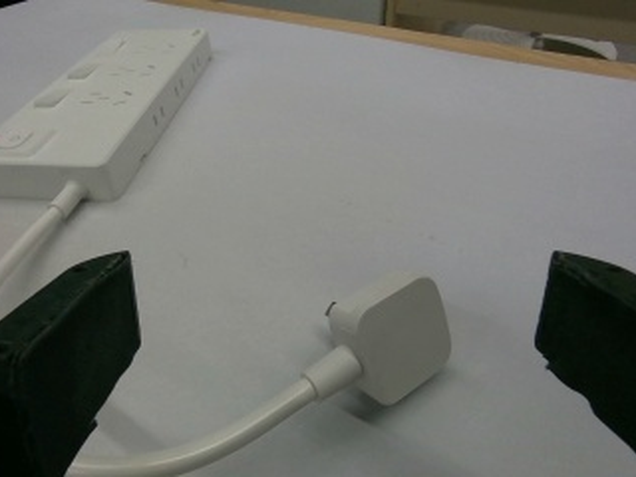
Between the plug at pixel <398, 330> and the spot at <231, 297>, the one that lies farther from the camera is the spot at <231, 297>.
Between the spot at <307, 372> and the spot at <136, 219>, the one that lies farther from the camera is the spot at <136, 219>.
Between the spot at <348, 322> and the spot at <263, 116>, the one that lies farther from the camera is the spot at <263, 116>.
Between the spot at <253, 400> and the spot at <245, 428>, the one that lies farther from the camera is the spot at <253, 400>.
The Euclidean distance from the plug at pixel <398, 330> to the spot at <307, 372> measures 3.2cm.
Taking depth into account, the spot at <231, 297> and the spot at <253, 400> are 4.9cm apart.
